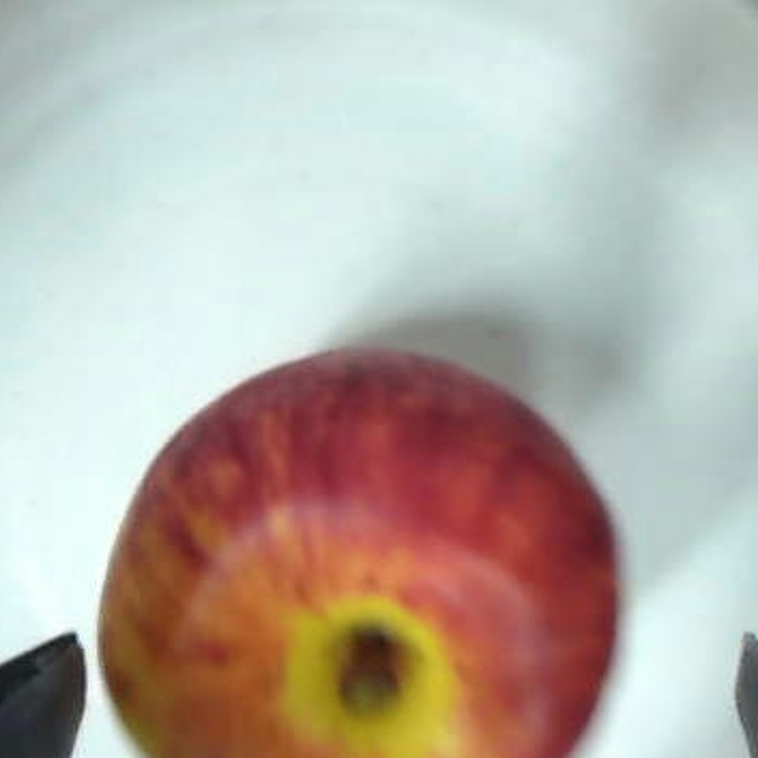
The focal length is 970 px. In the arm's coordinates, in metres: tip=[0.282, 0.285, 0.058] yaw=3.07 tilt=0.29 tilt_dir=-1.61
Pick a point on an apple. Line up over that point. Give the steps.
Apple: pixel (363, 598)
Where the gripper would land: (430, 660)
Offset right in the image ≈ -0.008 m
Offset up in the image ≈ 0.012 m
Image right, in the arm's axes = (cos(yaw), sin(yaw)) = (cos(3.07), sin(3.07)) = (-0.997, 0.072)
Image up, in the arm's axes = (-sin(yaw), cos(yaw)) = (-0.072, -0.997)
Move = offset right × image right + offset up × image up = -0.008 × (-0.997, 0.072) + 0.012 × (-0.072, -0.997) = (0.007, -0.013) m
New position = tip + move = (0.282, 0.285) + (0.007, -0.013) = (0.289, 0.272) m
Length of the move = √(0.007² + (-0.013)²) = 0.015 m
Lined up to begin with (within 0.02 m)? 0.015 < 0.02, so yes
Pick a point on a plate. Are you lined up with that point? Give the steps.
Plate: pixel (372, 155)
Where the gripper would land: (430, 660)
Offset right in the image ≈ -0.012 m
Offset up in the image ≈ 0.078 m
Image right, in the arm's axes = (cos(yaw), sin(yaw)) = (cos(3.07), sin(3.07)) = (-0.997, 0.072)
Image up, in the arm's axes = (-sin(yaw), cos(yaw)) = (-0.072, -0.997)
Move = offset right × image right + offset up × image up = -0.012 × (-0.997, 0.072) + 0.078 × (-0.072, -0.997) = (0.006, -0.079) m
New position = tip + move = (0.282, 0.285) + (0.006, -0.079) = (0.288, 0.206) m
Length of the move = √(0.006² + (-0.079)²) = 0.079 m
Lined up (within 0.02 m)? 0.079 ≥ 0.02, so no
